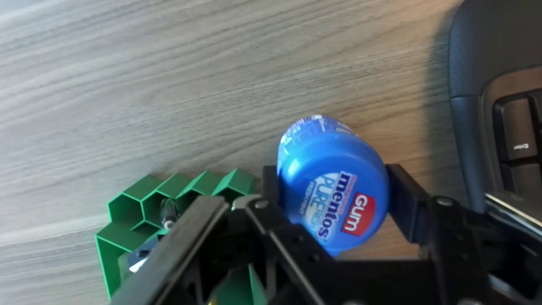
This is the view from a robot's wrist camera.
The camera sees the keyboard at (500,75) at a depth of 205 mm.
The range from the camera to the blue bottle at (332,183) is 144 mm.
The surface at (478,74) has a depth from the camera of 210 mm.
